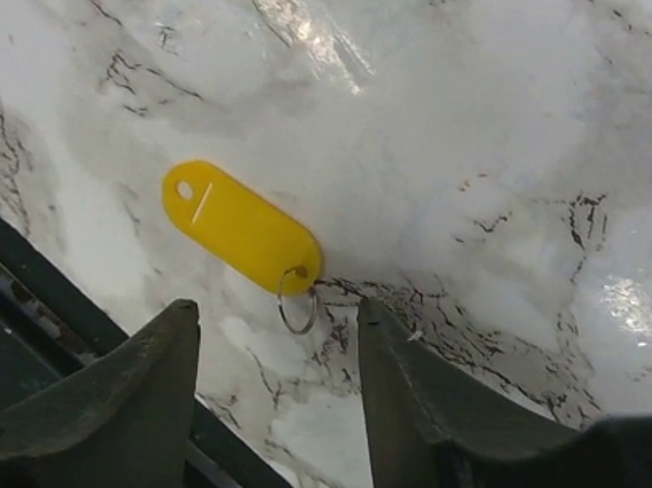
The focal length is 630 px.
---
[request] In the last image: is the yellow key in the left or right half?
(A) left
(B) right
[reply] A
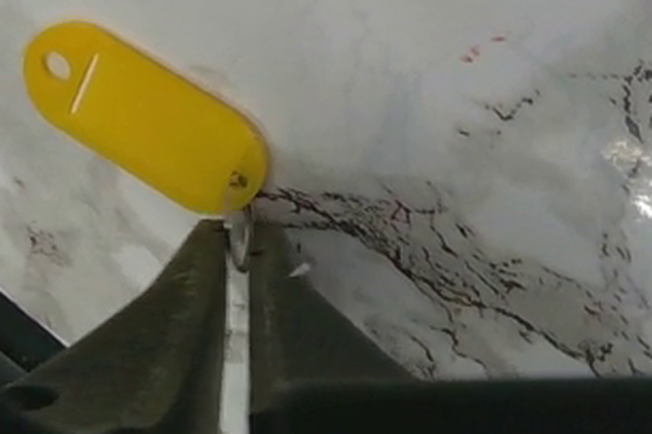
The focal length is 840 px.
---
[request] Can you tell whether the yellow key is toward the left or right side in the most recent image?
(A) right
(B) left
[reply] B
